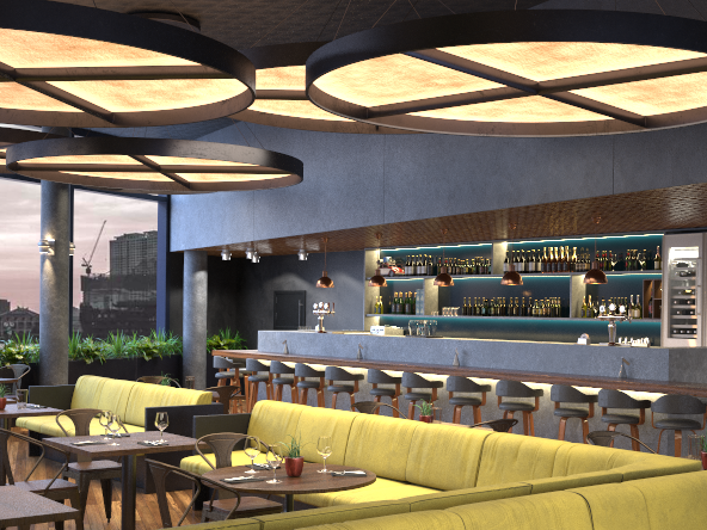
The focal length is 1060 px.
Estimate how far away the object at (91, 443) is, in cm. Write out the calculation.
Endpoints: (71, 444), (105, 441)
Real size ≈ 24.2 cm
Size in the image = √((105 - 71)² + (444 - 441)²) = 34 px
Depth = focal length · real size / size in the image = 1060 · 24.2 / 34 = 754.5 cm
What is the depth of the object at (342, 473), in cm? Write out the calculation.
Endpoints: (323, 473), (367, 473)
Real size ≈ 25.7 cm
Size in the image = 367 - 323 = 44 px
Depth = focal length · real size / size in the image = 1060 · 25.7 / 44 = 619.1 cm
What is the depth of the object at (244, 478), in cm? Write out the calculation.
Endpoints: (221, 480), (263, 476)
Real size ≈ 23.3 cm
Size in the image = √((263 - 221)² + (480 - 476)²) = 42 px
Depth = focal length · real size / size in the image = 1060 · 23.3 / 42 = 588.0 cm
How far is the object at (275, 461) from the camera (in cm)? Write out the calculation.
Endpoints: (273, 444), (276, 483)
Real size ≈ 22.3 cm
Size in the image = √((276 - 273)² + (483 - 444)²) = 39 px
Depth = focal length · real size / size in the image = 1060 · 22.3 / 39 = 606.1 cm
